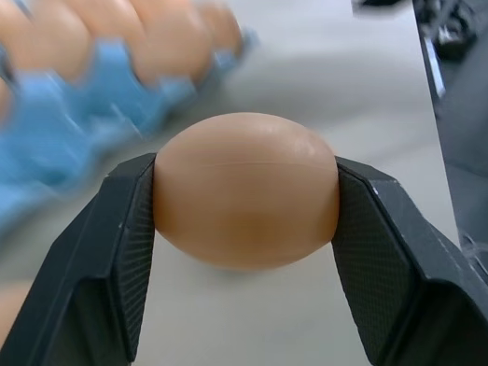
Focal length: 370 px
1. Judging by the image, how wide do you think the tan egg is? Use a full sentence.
The tan egg measures 0.045 m across.
